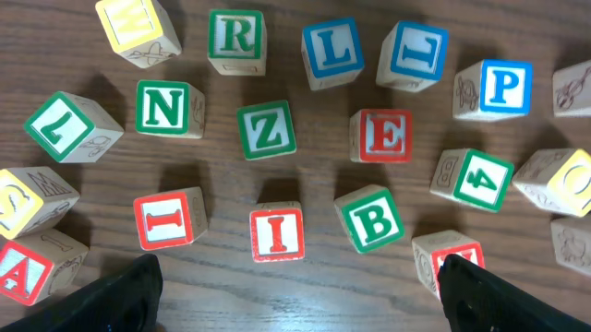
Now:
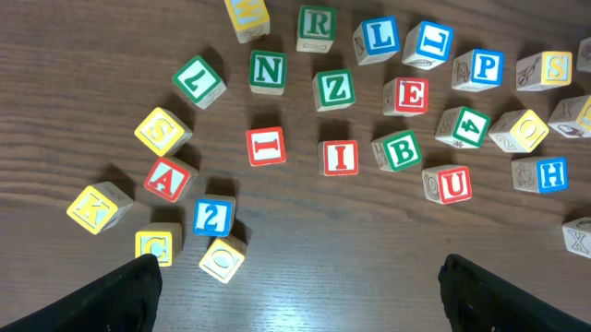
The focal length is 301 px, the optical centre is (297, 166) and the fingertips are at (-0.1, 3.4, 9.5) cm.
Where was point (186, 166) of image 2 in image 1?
[58, 248]
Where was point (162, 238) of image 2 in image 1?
out of view
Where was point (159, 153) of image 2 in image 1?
[8, 235]
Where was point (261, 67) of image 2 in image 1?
[152, 105]
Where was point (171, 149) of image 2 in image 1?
[30, 227]
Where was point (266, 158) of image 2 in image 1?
[164, 238]
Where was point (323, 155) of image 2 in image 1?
[251, 231]
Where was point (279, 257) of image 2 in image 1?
out of view
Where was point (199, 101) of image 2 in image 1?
[64, 158]
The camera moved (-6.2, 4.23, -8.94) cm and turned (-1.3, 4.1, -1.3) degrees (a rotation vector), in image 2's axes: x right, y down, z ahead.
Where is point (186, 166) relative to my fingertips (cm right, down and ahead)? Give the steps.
In image 1: (58, 248)
Lens distortion: small
Corrected for the turn = (58, 248) rotated by (1.3, -4.1, 1.3) degrees = (20, 240)
Parallax in x = 20 - 186 = -166 px
Pixels from centre = 20 - 297 = -277 px
Depth = (focal length * move right - pixels from centre * move ahead) / parallax = (301 * (-6.2) - (-277) * (-8.94)) / (-166) = (-1866.2 - 2476.38) / (-166) = -4342.58 / (-166) = 26.2 cm
Right of the camera = (x - centre x) * depth / focal length = (186 - 297) * 26.2 / 301 = -9.7 cm
Down from the camera = (y - centre y) * depth / focal length = (166 - 166) * 26.2 / 301 = 0.0 cm
Offset = (right, down, depth) - fingertips = (-9.7, 0.0, 26.2) - (-0.1, 3.4, 9.5) = (-9.6, -3.4, 16.7) cm
Between the fingers? no
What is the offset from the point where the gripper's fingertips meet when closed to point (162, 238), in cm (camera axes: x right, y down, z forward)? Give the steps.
In image 1: out of view, so can't triangulate
Estimated depth ~ 24.9 cm
Right of the camera = (x - centre x) * depth / focal length = (162 - 297) * 24.9 / 301 = -11.2 cm
Down from the camera = (y - centre y) * depth / focal length = (238 - 166) * 24.9 / 301 = 6.0 cm
Offset = (right, down, depth) - fingertips = (-11.2, 6.0, 24.9) - (-0.1, 3.4, 9.5) = (-11.1, 2.6, 15.4) cm
Between the fingers? no
